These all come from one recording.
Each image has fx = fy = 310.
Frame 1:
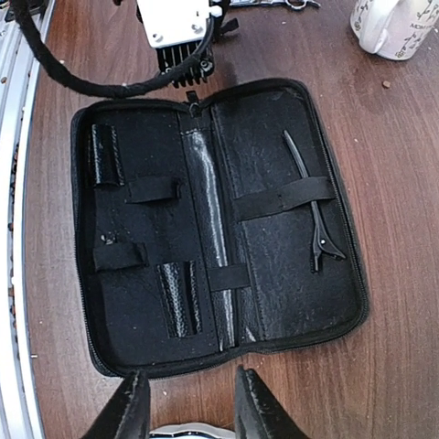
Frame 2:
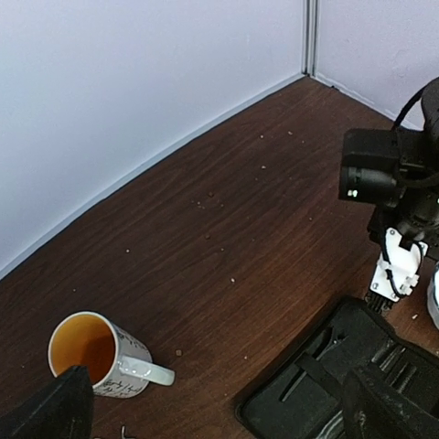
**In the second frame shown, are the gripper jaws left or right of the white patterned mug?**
Right

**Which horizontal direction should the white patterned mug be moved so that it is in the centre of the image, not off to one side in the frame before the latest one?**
Left

